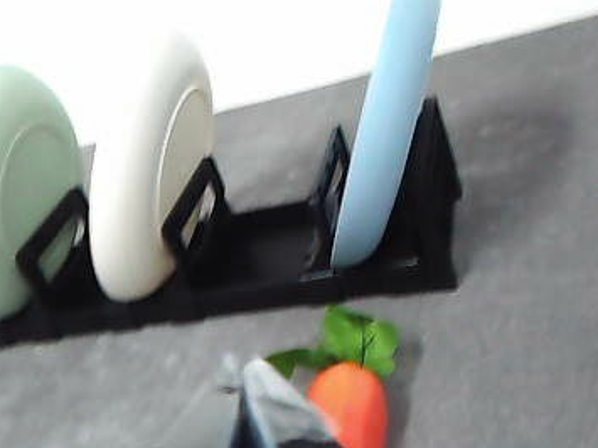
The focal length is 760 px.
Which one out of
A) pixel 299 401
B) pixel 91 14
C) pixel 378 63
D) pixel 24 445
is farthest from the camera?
pixel 91 14

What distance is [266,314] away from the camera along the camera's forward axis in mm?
516

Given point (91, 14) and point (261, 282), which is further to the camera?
point (91, 14)

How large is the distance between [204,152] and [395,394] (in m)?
0.253

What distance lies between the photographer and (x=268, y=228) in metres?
0.599

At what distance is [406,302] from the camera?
0.476m

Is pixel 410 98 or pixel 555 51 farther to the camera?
pixel 555 51

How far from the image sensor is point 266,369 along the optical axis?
0.125 m

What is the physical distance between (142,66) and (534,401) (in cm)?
28.7

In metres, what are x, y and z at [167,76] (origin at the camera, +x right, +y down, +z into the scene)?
(-0.082, -0.092, 0.469)

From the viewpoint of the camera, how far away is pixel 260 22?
2.648 feet

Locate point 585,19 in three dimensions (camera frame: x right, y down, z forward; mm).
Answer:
(264, -190, 733)

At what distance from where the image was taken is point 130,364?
1.700 feet

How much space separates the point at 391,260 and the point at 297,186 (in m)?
0.193

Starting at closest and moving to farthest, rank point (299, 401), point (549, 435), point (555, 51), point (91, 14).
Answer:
point (299, 401) < point (549, 435) < point (555, 51) < point (91, 14)

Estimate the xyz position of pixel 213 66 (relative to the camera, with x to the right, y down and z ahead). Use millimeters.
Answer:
(-96, -177, 848)

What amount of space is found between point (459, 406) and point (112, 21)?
62.6 centimetres

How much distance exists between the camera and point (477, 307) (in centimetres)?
45.0

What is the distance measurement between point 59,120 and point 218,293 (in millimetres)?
211

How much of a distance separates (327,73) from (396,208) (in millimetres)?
389

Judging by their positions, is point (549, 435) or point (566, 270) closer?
point (549, 435)

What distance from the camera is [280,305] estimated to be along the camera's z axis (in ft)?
1.689

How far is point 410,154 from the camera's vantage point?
1.505 feet
